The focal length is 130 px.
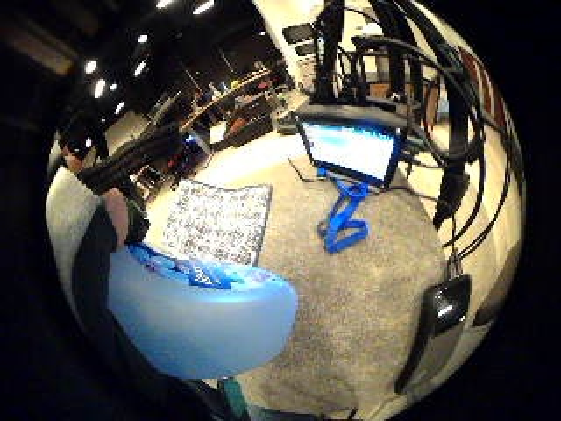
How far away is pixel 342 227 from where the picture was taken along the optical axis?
0.154 m

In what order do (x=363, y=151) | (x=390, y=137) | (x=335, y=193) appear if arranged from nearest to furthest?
1. (x=390, y=137)
2. (x=363, y=151)
3. (x=335, y=193)

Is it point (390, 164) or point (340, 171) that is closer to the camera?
point (390, 164)

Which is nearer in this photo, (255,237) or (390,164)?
(390,164)

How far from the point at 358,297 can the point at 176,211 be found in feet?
1.131

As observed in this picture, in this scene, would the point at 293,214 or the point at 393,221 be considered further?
the point at 293,214

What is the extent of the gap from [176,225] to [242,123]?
61.68 inches

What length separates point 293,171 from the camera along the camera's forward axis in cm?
24.2

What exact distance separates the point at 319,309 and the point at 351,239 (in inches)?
3.43

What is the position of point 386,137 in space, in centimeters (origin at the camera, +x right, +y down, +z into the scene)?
(9.5, -6.1, 9.5)

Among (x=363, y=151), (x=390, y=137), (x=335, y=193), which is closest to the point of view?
(x=390, y=137)

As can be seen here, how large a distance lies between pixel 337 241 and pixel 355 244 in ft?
0.073

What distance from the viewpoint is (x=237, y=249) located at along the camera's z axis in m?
0.190

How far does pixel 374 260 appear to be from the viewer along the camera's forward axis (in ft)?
0.402

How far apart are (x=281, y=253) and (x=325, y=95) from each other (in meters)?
0.204

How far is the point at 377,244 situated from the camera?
0.129 m

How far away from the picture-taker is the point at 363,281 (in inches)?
4.57

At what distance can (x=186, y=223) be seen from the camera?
230mm

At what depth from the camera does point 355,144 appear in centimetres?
13.0

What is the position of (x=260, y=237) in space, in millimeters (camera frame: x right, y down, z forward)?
(-36, 51, 189)

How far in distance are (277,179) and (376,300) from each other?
234mm

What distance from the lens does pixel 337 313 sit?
0.357ft

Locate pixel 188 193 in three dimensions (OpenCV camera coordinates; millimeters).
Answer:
(-212, -20, 251)
